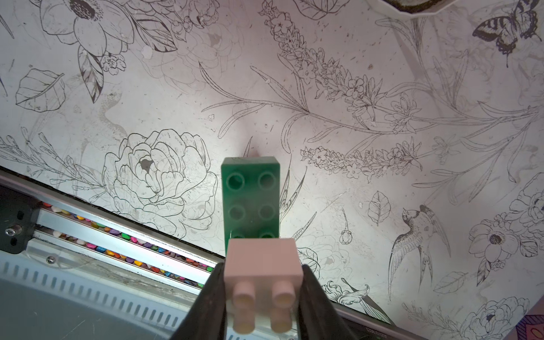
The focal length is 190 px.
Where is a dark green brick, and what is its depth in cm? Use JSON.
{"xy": [250, 176], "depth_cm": 10.0}
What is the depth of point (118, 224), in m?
0.241
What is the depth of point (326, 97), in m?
0.226
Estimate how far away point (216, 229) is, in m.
0.255
